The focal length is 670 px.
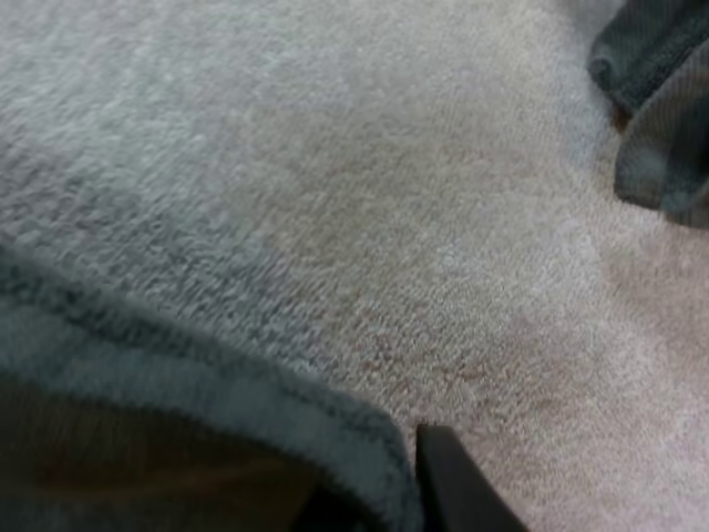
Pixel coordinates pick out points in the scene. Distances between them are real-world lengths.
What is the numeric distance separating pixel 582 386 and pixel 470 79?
0.425 feet

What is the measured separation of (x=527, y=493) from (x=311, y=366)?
0.095 metres

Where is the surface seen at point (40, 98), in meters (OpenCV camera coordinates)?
(-0.108, -0.060, 0.229)

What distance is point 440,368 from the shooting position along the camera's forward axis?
25.2 centimetres

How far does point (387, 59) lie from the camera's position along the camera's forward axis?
0.263m

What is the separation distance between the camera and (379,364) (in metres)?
0.247

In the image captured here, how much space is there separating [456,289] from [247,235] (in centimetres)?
8.2

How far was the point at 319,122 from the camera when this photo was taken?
0.253 m

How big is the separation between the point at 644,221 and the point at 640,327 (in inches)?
1.76

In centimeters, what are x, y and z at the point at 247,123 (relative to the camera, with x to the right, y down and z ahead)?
(-4.2, -5.6, 24.6)

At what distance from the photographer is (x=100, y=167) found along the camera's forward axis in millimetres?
231

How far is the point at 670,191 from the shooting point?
0.920ft

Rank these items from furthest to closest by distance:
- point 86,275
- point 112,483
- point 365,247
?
point 365,247
point 86,275
point 112,483

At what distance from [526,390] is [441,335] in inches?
1.58

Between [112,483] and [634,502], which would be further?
[634,502]

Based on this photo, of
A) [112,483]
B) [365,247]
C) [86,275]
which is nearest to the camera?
[112,483]

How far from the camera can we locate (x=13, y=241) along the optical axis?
217mm

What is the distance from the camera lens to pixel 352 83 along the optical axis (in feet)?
0.848

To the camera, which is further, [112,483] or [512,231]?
[512,231]

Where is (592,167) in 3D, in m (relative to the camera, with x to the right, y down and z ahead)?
(0.095, -0.045, 0.281)

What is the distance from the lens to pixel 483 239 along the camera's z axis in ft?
0.866

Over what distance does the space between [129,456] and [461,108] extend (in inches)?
7.01

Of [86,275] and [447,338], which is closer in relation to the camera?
[86,275]
